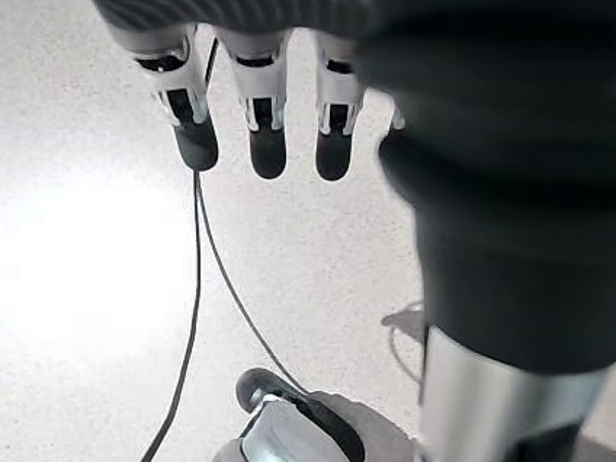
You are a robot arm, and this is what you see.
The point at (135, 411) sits 547 millimeters from the camera.
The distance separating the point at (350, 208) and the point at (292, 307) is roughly 168 millimeters.
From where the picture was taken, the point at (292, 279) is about 618 millimeters away.
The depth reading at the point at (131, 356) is 565 millimeters.
